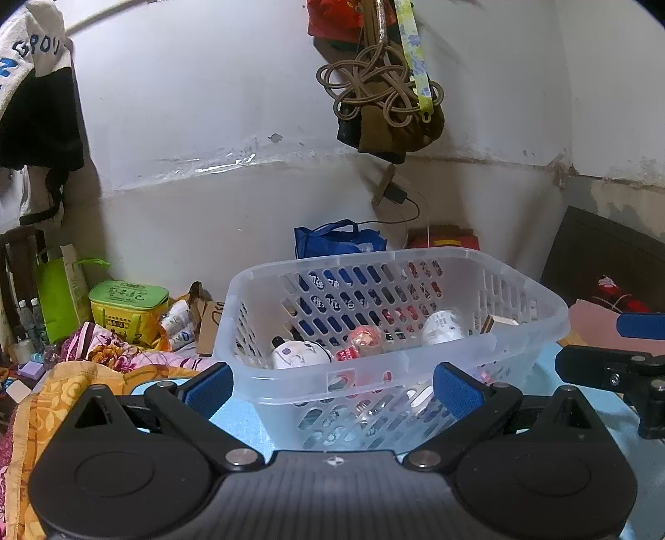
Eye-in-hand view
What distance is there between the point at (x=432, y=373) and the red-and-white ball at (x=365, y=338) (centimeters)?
15.9

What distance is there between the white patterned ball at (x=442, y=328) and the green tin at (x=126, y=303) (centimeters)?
91.2

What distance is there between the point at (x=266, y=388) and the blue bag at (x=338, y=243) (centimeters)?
73.4

